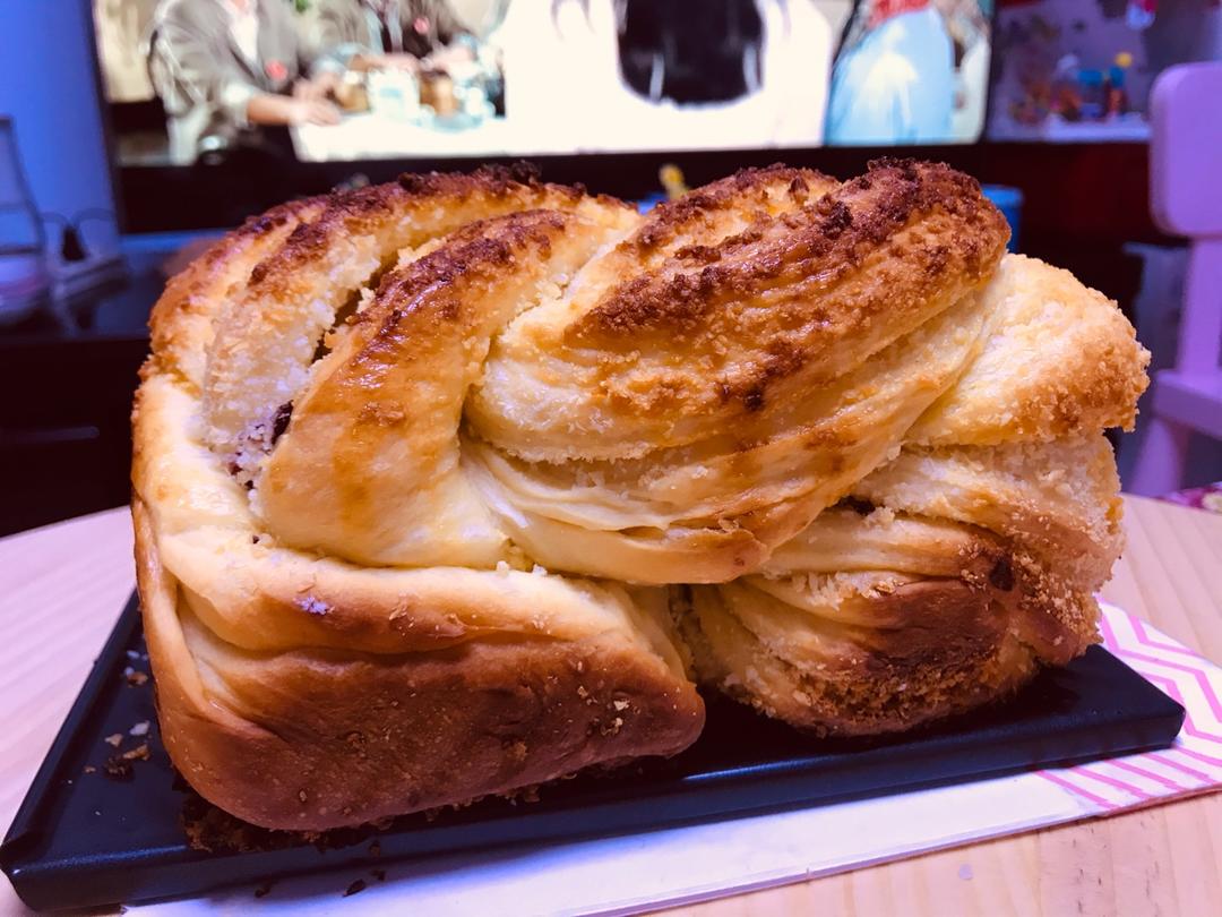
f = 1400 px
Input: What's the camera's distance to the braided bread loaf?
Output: 273 millimetres
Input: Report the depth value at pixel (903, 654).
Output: 289 millimetres
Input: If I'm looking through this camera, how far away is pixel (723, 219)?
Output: 293 millimetres
